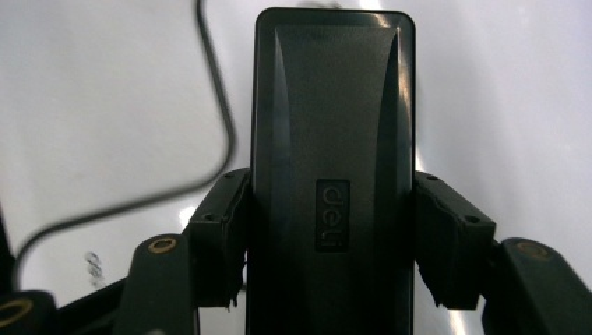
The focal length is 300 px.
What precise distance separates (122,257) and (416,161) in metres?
0.120

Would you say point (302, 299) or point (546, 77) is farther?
point (546, 77)

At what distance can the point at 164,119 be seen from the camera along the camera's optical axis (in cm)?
12.0

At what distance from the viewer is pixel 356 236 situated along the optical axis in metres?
0.077

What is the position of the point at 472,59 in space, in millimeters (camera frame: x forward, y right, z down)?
(122, 72, -44)

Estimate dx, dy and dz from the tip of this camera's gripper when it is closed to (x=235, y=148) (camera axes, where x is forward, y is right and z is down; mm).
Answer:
(6, -32, -14)

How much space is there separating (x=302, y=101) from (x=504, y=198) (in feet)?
0.313

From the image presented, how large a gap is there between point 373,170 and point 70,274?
0.119 meters

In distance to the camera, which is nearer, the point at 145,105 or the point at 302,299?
the point at 302,299

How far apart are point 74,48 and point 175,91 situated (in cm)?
4.5

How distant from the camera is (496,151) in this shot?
121mm

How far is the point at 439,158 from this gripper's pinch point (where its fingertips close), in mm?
50

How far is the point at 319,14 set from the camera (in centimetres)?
8.1

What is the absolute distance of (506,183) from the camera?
4.74 inches

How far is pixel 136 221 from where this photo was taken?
11.6 centimetres

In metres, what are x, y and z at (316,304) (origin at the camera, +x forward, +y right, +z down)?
(0.077, 0.005, 0.035)

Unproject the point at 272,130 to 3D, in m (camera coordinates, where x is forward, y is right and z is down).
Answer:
(0.081, -0.006, -0.010)

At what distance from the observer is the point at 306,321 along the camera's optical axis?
0.077 m

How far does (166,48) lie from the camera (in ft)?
0.400

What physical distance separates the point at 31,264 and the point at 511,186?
190 millimetres

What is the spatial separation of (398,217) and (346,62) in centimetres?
4.3

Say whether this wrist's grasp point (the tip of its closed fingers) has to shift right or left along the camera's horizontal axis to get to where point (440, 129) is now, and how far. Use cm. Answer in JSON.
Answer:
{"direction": "right", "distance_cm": 4.9}

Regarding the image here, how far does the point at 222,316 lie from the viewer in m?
0.104

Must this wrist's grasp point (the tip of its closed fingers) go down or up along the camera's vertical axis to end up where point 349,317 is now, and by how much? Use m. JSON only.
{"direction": "down", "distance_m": 0.032}

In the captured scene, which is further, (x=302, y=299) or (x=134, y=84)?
(x=134, y=84)
